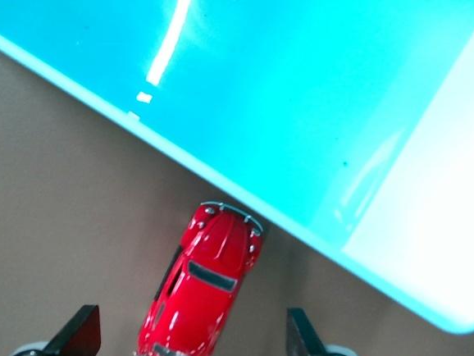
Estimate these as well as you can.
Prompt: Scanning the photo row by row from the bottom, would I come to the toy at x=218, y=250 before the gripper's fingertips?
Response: no

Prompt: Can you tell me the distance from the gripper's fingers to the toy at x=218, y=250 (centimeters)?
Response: 3.9 cm

